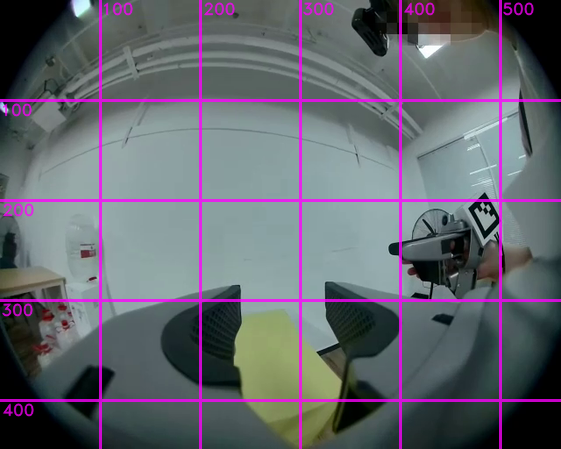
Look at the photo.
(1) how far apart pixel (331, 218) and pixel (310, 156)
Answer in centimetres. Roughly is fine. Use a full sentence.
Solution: Between pixel (331, 218) and pixel (310, 156), the distance is 63 cm.
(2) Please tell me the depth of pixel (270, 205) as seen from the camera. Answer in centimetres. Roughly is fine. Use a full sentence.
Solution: In this image, the depth of pixel (270, 205) is roughly 101 cm.
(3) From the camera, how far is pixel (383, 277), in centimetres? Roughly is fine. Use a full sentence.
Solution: From where the picture was taken, pixel (383, 277) is about 128 cm away.
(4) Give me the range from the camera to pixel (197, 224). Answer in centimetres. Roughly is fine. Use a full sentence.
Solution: The range from the camera to pixel (197, 224) is 83 cm.
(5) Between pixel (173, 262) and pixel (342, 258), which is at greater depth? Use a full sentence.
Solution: In terms of distance to the camera, between pixel (173, 262) and pixel (342, 258) the larger belongs to pixel (342, 258).
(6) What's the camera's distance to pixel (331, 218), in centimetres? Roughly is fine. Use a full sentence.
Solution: Judging by eye, pixel (331, 218) is 115 cm from the camera.
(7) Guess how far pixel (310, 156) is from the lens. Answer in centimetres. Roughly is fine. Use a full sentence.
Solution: Along the camera's viewing axis, pixel (310, 156) is 119 cm out.
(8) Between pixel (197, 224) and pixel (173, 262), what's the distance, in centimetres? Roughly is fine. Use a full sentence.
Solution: The vector from pixel (197, 224) to pixel (173, 262) has a length of 32 cm.
